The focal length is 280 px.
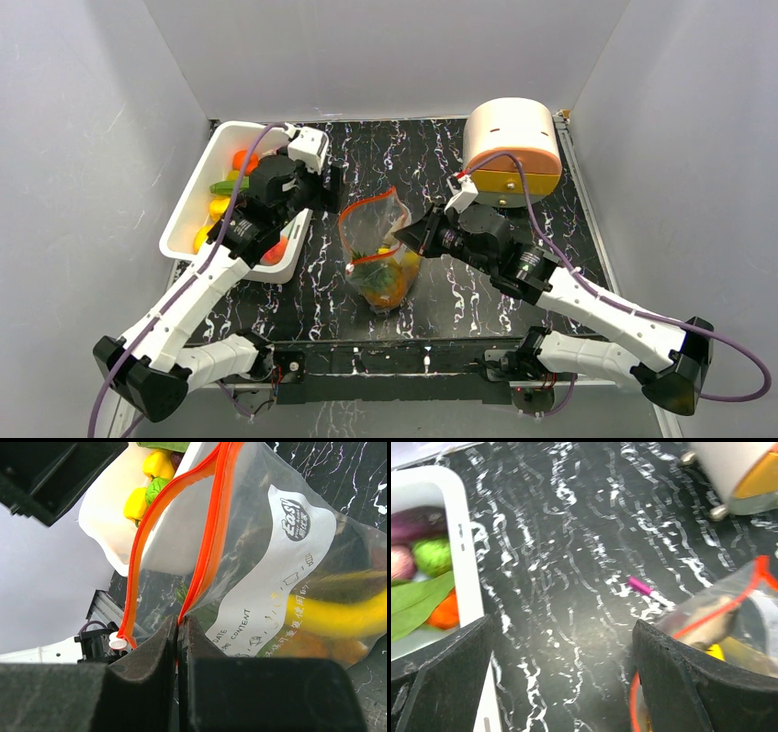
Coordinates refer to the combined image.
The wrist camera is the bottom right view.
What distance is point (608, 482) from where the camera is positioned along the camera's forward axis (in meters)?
0.52

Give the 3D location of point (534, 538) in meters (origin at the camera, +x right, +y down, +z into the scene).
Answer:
(-0.085, -0.082, 0.471)

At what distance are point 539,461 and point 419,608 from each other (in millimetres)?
348

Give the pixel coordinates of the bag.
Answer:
(774, 625)

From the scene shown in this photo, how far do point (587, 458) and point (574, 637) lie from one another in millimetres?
344

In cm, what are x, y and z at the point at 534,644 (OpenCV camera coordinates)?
(-7.4, 8.6, 41.2)

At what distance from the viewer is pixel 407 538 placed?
357 mm

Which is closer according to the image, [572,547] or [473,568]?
[473,568]

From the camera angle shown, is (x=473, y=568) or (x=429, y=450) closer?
(x=473, y=568)

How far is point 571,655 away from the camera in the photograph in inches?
16.20

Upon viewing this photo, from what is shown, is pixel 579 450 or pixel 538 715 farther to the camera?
pixel 579 450

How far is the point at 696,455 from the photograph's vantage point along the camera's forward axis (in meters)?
0.50

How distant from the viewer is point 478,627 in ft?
0.40

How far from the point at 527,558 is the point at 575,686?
214 millimetres

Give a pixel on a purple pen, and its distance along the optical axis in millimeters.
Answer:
[640, 586], 447 millimeters

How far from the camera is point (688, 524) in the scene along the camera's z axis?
1.654ft

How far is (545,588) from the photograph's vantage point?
1.450ft

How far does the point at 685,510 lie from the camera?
1.685 feet

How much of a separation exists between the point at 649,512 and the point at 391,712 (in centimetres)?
49.9
